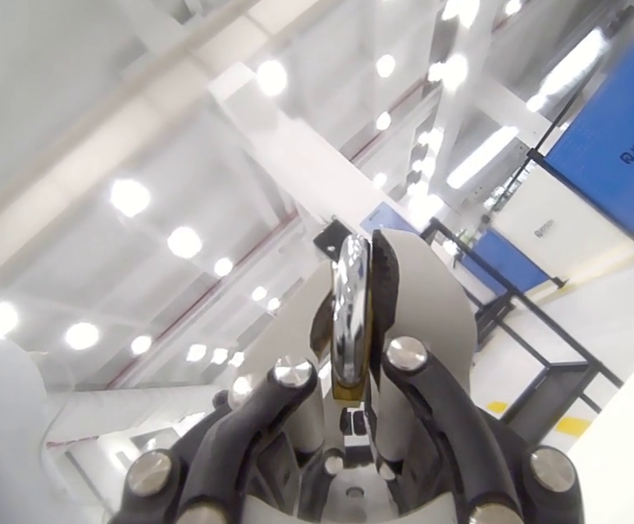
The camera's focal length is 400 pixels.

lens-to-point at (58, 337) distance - 12.8 feet
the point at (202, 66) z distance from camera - 9.4 feet
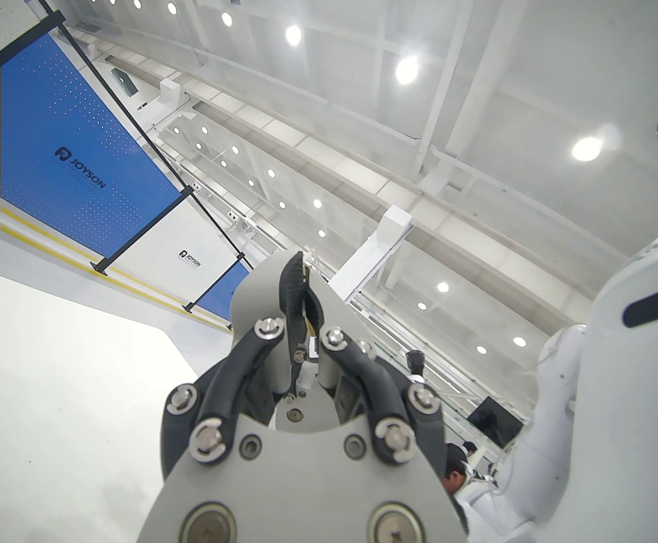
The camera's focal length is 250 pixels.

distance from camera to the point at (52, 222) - 5.6 feet
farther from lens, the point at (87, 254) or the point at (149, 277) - The point at (149, 277)
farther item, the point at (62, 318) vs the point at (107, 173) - The point at (107, 173)
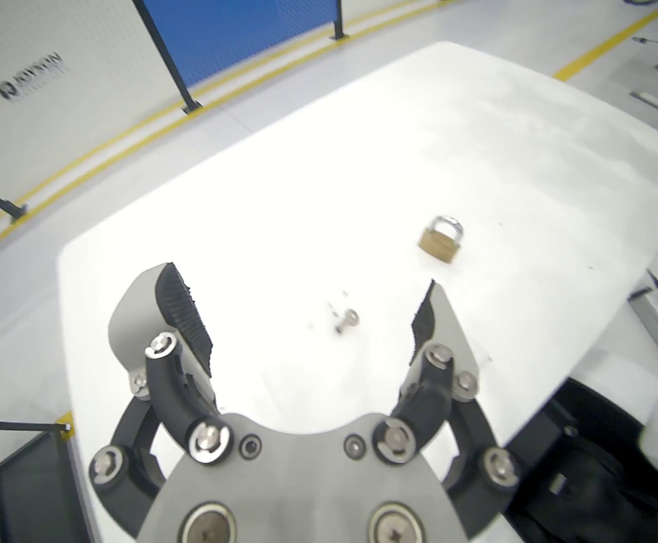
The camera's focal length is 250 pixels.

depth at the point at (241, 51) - 5.7 feet
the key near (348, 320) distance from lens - 0.9 feet
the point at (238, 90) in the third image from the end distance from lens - 9.1 feet
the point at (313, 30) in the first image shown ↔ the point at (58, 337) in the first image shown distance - 11.9 feet
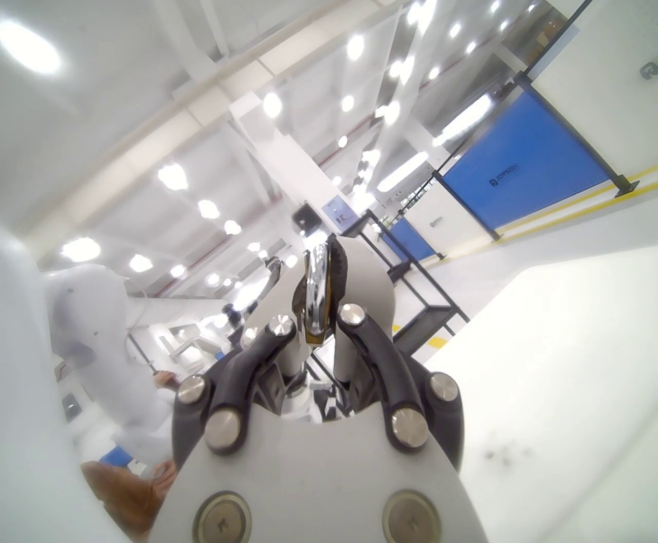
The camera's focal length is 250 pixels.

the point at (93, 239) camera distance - 9.5 feet
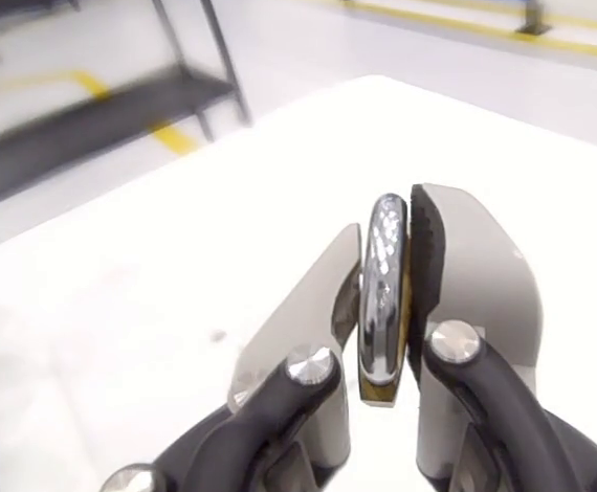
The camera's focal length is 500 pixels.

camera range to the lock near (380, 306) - 0.4 feet
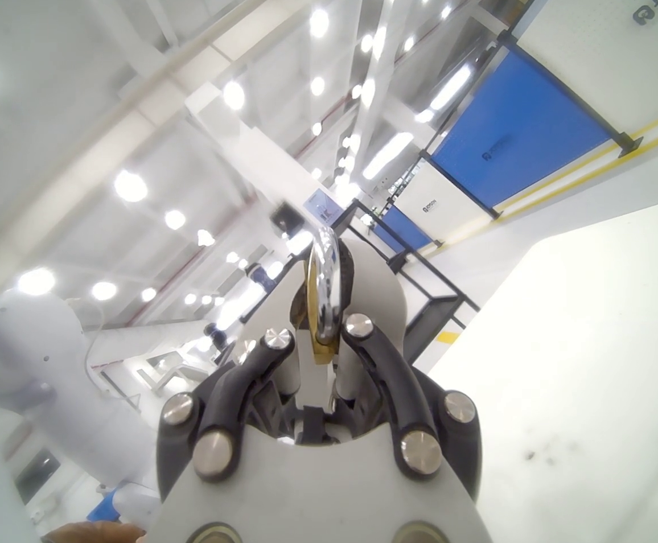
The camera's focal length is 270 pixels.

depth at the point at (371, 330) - 0.3 feet
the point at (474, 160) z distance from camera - 8.6 feet
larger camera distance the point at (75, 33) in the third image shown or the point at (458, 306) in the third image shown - The point at (75, 33) in the third image shown
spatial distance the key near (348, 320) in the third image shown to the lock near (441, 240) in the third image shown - 0.5 feet
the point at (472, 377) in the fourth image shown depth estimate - 1.4 feet
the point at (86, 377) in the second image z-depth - 1.2 feet
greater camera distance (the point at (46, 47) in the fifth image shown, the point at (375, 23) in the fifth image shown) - The point at (46, 47) in the fifth image shown
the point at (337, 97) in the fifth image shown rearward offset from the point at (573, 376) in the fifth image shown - 1.3 feet
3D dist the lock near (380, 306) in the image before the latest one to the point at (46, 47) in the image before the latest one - 11.7 feet
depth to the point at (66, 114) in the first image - 9.3 feet
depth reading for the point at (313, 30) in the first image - 10.8 feet
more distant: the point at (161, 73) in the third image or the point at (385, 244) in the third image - The point at (161, 73) in the third image
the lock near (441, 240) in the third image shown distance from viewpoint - 0.9 feet
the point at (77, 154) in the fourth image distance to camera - 7.6 feet
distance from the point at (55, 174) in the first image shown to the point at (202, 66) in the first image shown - 4.1 feet
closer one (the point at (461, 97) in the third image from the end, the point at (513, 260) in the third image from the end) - The point at (513, 260) in the third image from the end
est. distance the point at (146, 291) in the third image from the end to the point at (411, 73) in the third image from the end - 19.3 feet
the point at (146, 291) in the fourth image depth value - 14.2 feet
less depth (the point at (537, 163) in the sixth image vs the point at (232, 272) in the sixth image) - The point at (537, 163) in the sixth image
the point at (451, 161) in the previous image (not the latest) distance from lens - 1.7 feet
